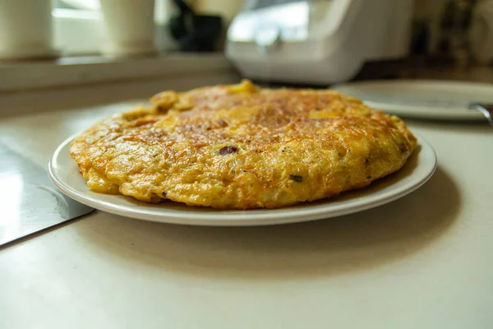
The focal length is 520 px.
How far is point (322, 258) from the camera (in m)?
0.318
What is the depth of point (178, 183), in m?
0.340
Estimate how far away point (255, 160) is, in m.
0.359
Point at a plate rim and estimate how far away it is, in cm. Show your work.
Pixel: (238, 213)
Endpoints: (64, 193), (432, 173)
Size in the image = sqrt((432 - 64)**2 + (193 - 173)**2) = 369 px
Real size ~ 22.3 cm
Depth = focal length * real size / size in the image = 520 * 22.3 / 369 = 31.4 cm
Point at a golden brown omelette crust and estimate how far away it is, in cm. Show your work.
Pixel: (242, 147)
Endpoints: (72, 155), (415, 140)
Size in the image = sqrt((415 - 72)**2 + (155 - 140)**2) = 343 px
Real size ~ 25.2 cm
Depth = focal length * real size / size in the image = 520 * 25.2 / 343 = 38.2 cm
